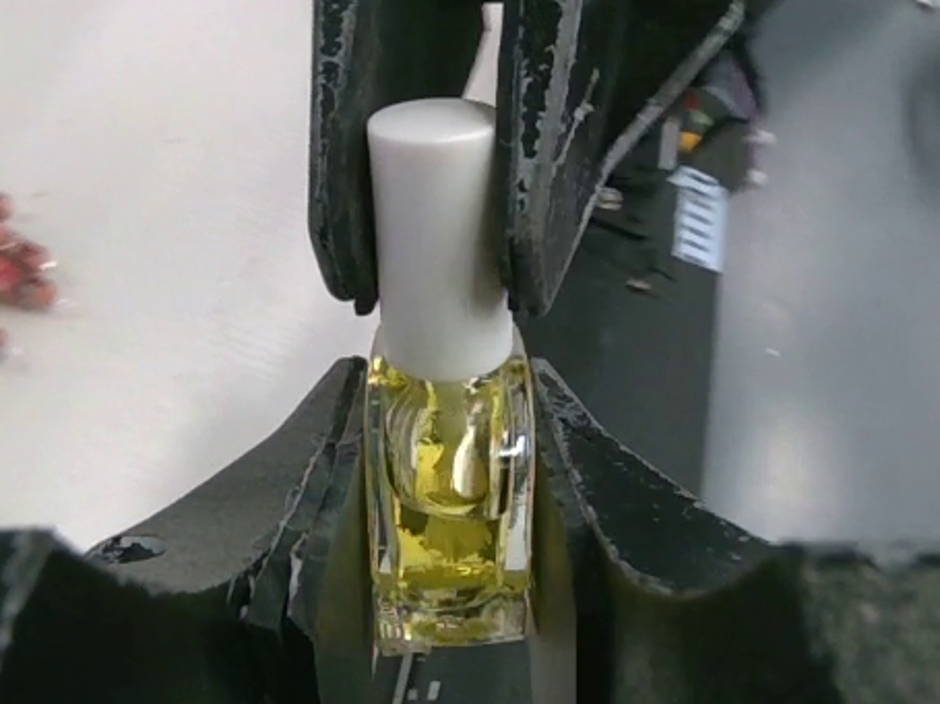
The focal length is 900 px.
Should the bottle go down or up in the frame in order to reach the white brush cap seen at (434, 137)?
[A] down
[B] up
B

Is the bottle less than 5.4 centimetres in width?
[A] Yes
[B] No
A

